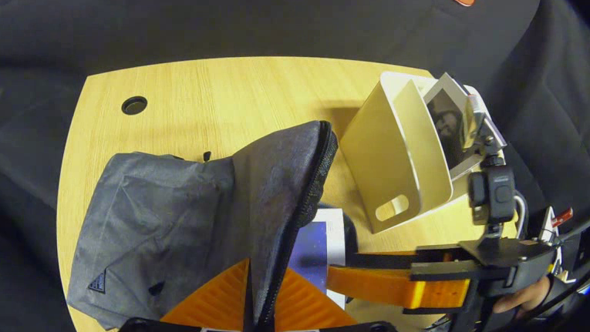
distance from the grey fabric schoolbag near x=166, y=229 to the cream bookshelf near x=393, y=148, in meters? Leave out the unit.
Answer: 0.364
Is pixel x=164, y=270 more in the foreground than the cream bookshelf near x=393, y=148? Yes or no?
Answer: Yes.
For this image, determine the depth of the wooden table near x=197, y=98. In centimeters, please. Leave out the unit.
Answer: 47.1
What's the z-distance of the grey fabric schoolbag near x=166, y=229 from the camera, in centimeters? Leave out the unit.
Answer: 29.8
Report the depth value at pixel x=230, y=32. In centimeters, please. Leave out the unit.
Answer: 46.8
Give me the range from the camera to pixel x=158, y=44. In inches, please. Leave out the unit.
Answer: 16.8
